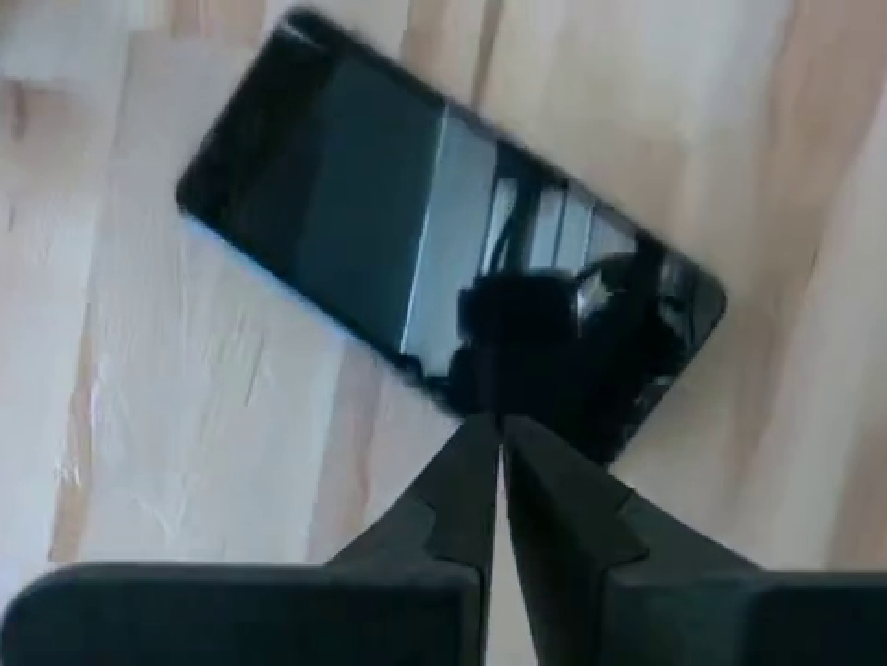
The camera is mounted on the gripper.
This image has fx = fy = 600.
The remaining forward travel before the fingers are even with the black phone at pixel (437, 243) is 7.9 cm.
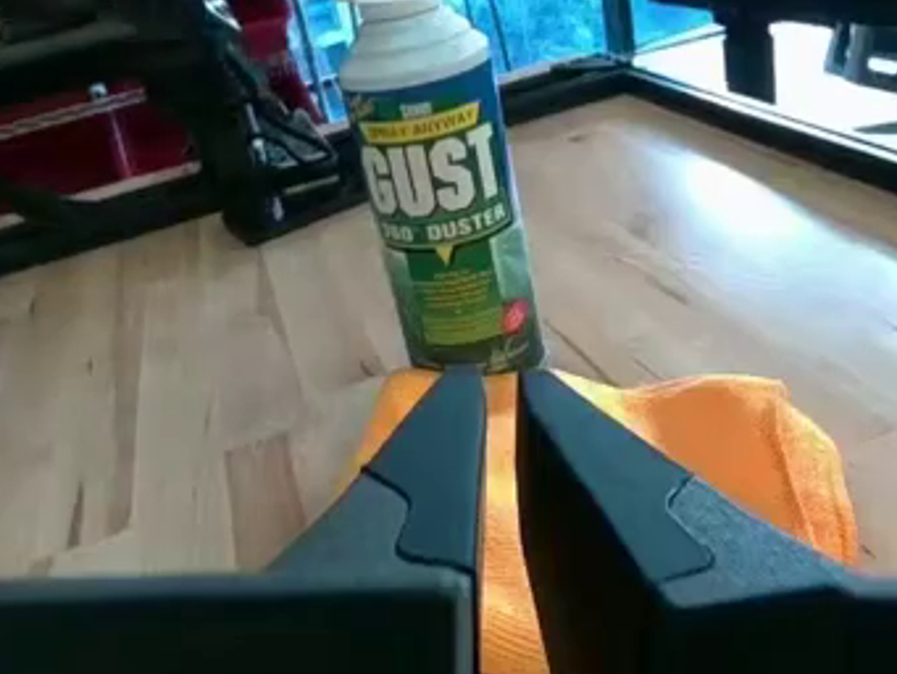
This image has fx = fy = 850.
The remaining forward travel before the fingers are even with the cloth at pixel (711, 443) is 17.0 cm.
